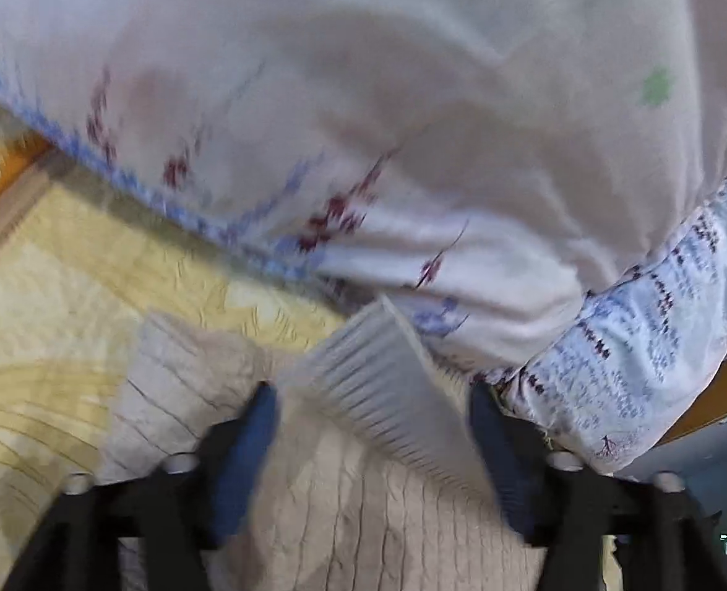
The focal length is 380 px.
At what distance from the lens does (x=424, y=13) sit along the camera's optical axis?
0.278ft

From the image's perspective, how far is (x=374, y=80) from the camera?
103mm

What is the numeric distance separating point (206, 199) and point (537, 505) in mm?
149

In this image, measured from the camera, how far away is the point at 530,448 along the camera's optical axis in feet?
0.262

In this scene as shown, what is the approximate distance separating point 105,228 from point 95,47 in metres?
0.078

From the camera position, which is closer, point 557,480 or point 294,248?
point 557,480

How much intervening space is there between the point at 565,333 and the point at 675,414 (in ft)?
0.893

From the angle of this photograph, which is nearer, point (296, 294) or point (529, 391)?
point (296, 294)

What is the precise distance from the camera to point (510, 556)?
0.227 m

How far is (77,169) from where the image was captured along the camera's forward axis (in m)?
0.129

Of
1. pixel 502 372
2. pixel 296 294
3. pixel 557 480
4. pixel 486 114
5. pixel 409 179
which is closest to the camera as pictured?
pixel 557 480

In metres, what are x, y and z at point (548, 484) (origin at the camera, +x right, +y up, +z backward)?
(0.041, -0.042, -0.070)

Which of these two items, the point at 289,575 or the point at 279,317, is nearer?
the point at 289,575

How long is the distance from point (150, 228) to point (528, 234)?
187mm

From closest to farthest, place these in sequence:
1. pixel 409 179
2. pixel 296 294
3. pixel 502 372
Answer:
pixel 409 179
pixel 296 294
pixel 502 372

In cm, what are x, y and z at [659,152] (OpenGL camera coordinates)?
(14.9, 7.3, -14.0)

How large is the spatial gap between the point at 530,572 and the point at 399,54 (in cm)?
36.0

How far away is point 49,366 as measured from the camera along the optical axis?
0.097 m

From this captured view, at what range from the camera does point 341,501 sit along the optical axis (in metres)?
0.152

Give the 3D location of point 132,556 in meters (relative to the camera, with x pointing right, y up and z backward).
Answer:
(-0.065, -0.073, -0.073)

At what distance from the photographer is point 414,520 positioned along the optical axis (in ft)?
0.586

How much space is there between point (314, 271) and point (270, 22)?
0.373 feet

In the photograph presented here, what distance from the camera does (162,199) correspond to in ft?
0.472
